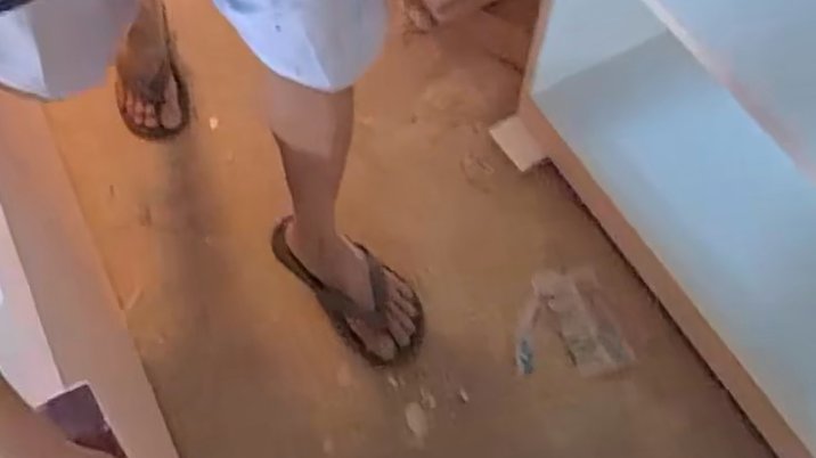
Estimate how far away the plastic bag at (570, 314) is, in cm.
101.4
